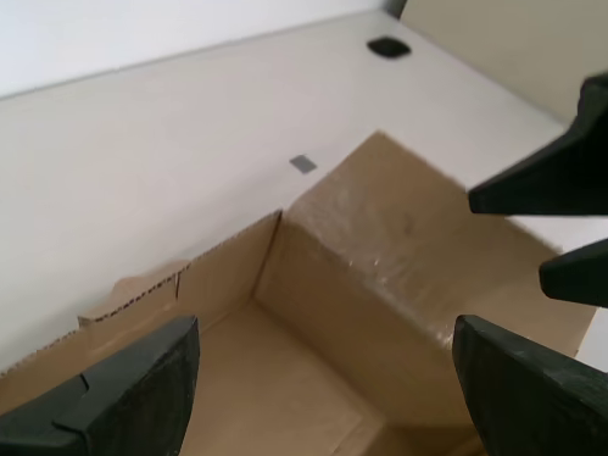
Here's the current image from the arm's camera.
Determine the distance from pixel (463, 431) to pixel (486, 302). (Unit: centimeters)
The distance is about 9.1 centimeters.
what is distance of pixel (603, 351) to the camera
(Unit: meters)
Roughly 0.468 meters from the viewpoint.
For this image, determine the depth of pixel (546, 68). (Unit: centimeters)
The depth is 78.9 centimeters.
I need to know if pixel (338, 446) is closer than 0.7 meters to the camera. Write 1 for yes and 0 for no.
1
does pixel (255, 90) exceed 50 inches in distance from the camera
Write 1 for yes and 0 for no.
0
